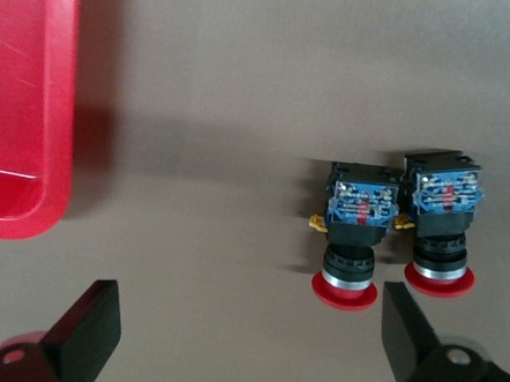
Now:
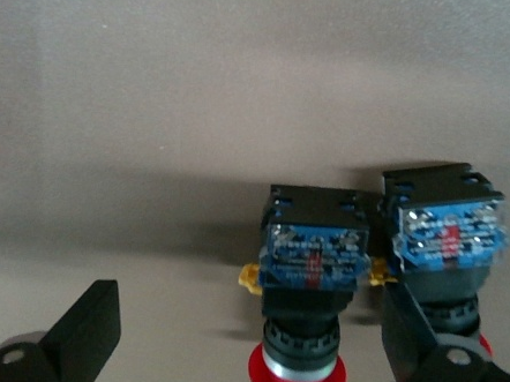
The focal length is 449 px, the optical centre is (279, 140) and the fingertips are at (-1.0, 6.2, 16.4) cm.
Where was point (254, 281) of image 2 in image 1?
[320, 224]
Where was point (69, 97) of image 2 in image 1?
[209, 83]
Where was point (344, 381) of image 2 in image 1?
[375, 295]
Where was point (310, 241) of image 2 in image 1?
[362, 193]
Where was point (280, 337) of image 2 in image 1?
[338, 259]
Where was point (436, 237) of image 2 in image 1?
[440, 192]
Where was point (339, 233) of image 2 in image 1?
[380, 188]
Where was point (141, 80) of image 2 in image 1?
[254, 74]
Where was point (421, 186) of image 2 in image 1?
[430, 162]
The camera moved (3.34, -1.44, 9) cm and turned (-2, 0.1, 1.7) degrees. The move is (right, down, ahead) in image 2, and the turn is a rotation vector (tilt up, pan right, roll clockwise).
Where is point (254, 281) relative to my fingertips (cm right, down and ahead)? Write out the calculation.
Match in image 1: (320, 224)
Lens distortion: small
Without the rotation = (320, 224) rotated by (2, -0.1, -1.7) degrees = (321, 207)
Parallax in y = 207 - 281 = -74 px
Pixels from centre = 207 - 140 = 67 px
Depth = (focal length · move down - pixels from centre · move ahead) / parallax = (449 · (-1.44) - 67 · 9) / (-74) = (-646.56 - 603) / (-74) = -1249.56 / (-74) = 16.9 cm
Right of the camera = (x - centre x) · depth / focal length = (254 - 279) · 16.9 / 449 = -0.9 cm
Down from the camera = (y - centre y) · depth / focal length = (281 - 140) · 16.9 / 449 = 5.3 cm
Offset = (right, down, depth) - fingertips = (-0.9, 5.3, 16.9) - (-1.0, 6.2, 16.4) = (0.1, -0.9, 0.5) cm
Would the fingertips close on that exact spot? maybe
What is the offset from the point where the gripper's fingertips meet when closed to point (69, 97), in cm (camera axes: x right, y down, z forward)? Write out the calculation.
Match in image 1: (209, 83)
Lens distortion: small
Without the rotation = (209, 83) rotated by (2, -0.1, -1.7) degrees = (206, 69)
Parallax in x = 206 - 69 = 137 px
Pixels from centre = 206 - 279 = -73 px
Depth = (focal length · move right - pixels from centre · move ahead) / parallax = (449 · 3.34 - (-73) · 9) / 137 = (1499.66 - (-657)) / 137 = 2156.66 / 137 = 15.7 cm
Right of the camera = (x - centre x) · depth / focal length = (69 - 279) · 15.7 / 449 = -7.3 cm
Down from the camera = (y - centre y) · depth / focal length = (97 - 140) · 15.7 / 449 = -1.5 cm
Offset = (right, down, depth) - fingertips = (-7.3, -1.5, 15.7) - (-1.0, 6.2, 16.4) = (-6.3, -7.7, -0.7) cm
Would the fingertips close on that exact spot? no
